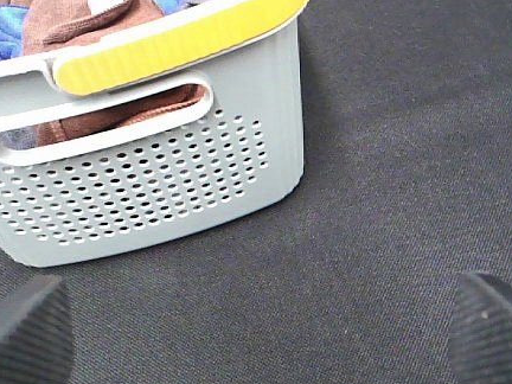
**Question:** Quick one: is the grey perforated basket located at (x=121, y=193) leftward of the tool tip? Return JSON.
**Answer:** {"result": true}

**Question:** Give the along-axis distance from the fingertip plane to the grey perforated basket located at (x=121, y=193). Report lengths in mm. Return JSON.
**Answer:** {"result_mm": 238}

